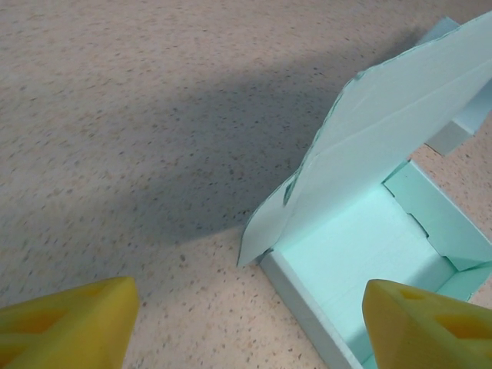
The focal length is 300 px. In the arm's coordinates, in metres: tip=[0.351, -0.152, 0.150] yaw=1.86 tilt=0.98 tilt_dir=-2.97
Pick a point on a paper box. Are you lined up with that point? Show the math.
Paper box: at (357, 217)
Where the gripper would land, going straight down: (216, 321)
Error right in the picture ≈ 0.121 m
Error up in the picture ≈ 0.088 m
Picture right, in the arm's axes = (cos(yaw), sin(yaw)) = (cos(1.86), sin(1.86)) = (-0.285, 0.958)
Picture up, in the arm's axes = (-sin(yaw), cos(yaw)) = (-0.958, -0.285)
Move = error right × picture right + error up × picture up = 0.121 × (-0.285, 0.958) + 0.088 × (-0.958, -0.285) = (-0.119, 0.091) m
Goal = tip + move = (0.351, -0.152) + (-0.119, 0.091) = (0.232, -0.061) m
Length of the move = √((-0.119)² + 0.091²) = 0.150 m
Lined up (within 0.02 m)? 0.150 ≥ 0.02, so no
